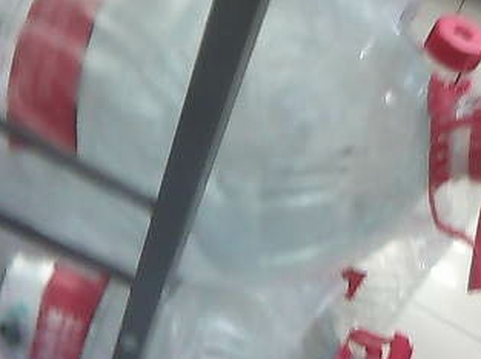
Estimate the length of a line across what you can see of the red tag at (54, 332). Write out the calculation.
True size ≈ 4.8 cm
Endpoints: (35, 327), (84, 341)
Size in the image = √((84 − 35)² + (341 − 327)²) = 51 px
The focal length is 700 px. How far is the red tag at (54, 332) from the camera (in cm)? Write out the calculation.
Distance = focal length × true size ÷ size in the image = 700 × 4.8 ÷ 51 = 65.9 cm
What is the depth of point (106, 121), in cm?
43.7
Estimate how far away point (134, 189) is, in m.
0.40
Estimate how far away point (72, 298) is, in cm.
63.3
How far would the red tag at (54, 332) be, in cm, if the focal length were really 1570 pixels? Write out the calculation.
Distance = focal length × true size ÷ size in the image = 1570 × 4.8 ÷ 51 = 147.8 cm
